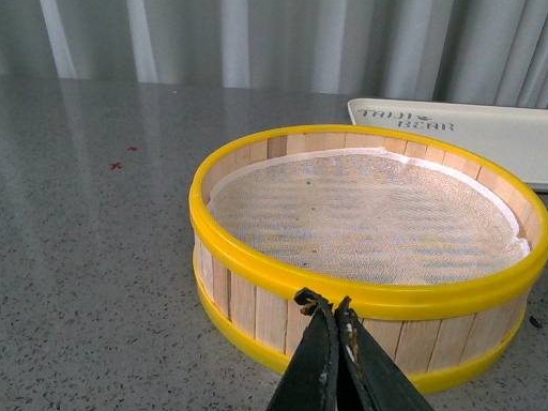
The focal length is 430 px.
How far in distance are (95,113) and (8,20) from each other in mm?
302

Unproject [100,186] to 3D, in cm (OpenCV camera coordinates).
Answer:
(-16.0, -1.7, 39.9)

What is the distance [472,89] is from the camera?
0.713 meters

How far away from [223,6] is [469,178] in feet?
1.682

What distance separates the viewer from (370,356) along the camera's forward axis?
0.078 m

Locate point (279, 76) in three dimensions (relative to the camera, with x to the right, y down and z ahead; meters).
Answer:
(0.011, -0.221, 0.749)

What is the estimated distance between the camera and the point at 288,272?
18.8cm

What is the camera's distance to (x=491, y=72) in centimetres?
68.9

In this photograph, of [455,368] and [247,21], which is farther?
[247,21]

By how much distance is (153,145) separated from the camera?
1.626 feet

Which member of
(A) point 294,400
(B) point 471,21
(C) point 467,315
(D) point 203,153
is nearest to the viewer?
(A) point 294,400

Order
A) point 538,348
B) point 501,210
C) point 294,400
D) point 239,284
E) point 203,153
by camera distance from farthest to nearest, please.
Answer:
point 203,153, point 501,210, point 538,348, point 239,284, point 294,400

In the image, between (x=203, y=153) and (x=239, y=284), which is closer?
(x=239, y=284)

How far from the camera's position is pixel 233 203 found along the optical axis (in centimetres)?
30.7

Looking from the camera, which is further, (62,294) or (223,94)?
(223,94)

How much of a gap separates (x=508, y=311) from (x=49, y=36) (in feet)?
2.534

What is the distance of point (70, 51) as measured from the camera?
716mm

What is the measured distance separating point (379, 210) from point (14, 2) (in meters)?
0.723

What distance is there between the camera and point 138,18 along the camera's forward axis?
0.686m

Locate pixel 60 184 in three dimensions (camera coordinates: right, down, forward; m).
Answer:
(-0.197, -0.019, 0.401)

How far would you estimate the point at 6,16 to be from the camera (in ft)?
2.393

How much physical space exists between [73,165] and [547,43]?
2.271 feet

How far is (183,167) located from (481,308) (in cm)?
32.9
